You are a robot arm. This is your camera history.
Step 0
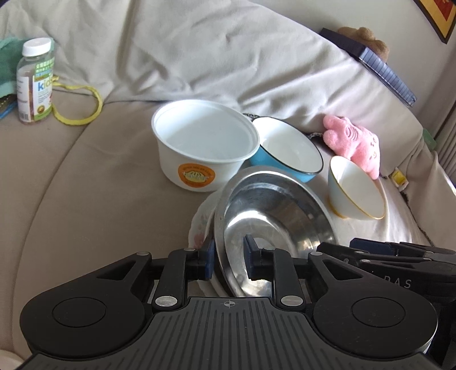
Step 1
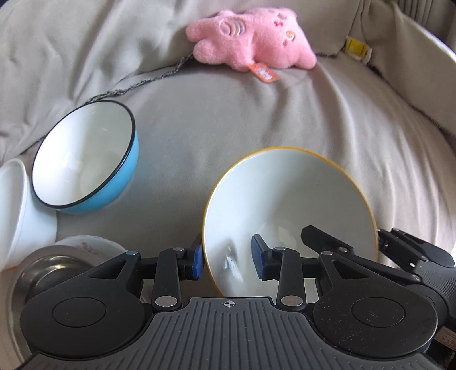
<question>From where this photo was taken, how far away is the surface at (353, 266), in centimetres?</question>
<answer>7.5 centimetres.</answer>
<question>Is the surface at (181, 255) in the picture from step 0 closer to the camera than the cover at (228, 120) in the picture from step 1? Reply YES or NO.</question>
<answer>YES.</answer>
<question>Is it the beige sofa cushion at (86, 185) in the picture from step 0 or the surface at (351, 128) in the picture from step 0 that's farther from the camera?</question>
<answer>The surface at (351, 128) in the picture from step 0.</answer>
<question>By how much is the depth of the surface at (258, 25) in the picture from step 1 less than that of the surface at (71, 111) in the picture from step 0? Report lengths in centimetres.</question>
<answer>4.4 centimetres.</answer>
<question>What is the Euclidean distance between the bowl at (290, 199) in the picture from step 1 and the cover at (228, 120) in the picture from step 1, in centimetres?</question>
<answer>16.3 centimetres.</answer>
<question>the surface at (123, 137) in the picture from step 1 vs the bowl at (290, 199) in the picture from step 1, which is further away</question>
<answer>The surface at (123, 137) in the picture from step 1.</answer>
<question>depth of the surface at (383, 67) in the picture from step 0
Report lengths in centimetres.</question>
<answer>42.2 centimetres.</answer>
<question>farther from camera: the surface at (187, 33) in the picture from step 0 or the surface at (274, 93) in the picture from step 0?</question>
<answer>The surface at (274, 93) in the picture from step 0.</answer>
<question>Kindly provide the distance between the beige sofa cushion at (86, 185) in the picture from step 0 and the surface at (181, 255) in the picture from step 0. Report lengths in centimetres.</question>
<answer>23.7 centimetres.</answer>
